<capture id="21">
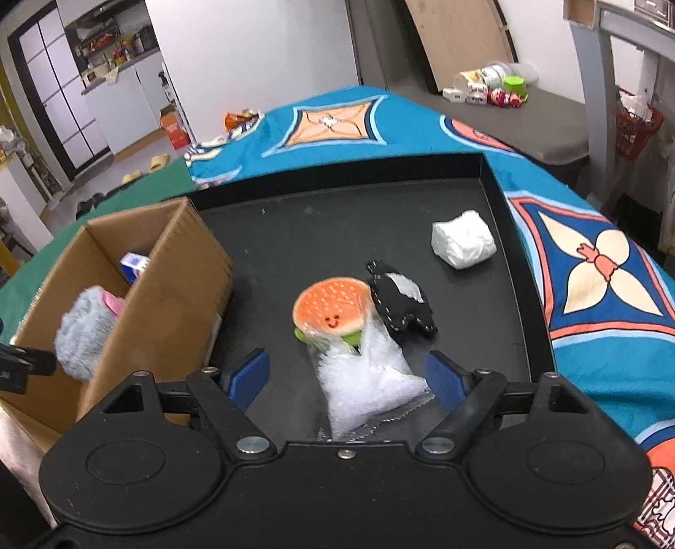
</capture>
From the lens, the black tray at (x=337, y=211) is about 0.32 m away.
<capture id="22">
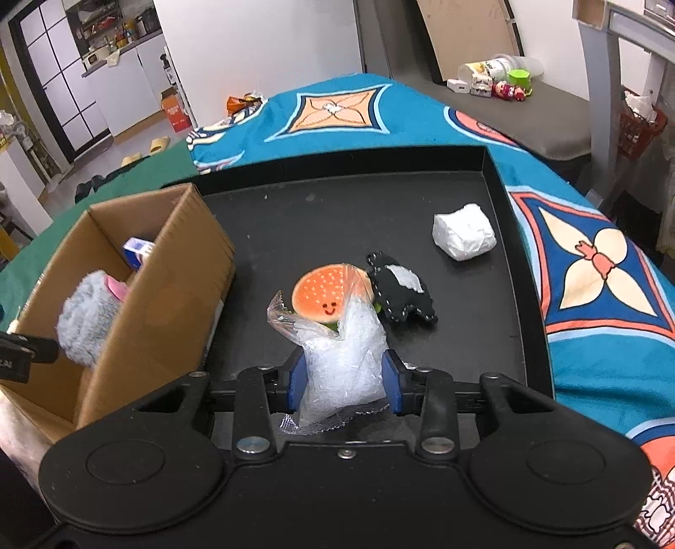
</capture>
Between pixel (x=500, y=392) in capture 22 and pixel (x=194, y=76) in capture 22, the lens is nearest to pixel (x=500, y=392) in capture 22.
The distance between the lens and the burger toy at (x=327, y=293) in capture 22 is 0.21 m.
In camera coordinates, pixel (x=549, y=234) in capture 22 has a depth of 0.25 m.
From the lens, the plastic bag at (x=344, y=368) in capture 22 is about 0.13 m away.
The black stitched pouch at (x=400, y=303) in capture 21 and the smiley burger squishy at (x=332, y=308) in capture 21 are 0.05 m apart.
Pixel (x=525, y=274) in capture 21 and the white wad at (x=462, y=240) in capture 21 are 0.06 m apart.
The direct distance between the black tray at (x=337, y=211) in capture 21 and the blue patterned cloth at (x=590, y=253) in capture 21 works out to 0.25 m.
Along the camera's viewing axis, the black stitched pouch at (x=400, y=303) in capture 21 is 0.20 m out.
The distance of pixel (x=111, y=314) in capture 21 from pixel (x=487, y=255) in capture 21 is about 0.30 m.
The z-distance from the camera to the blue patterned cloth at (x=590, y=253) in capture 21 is 0.22 m.
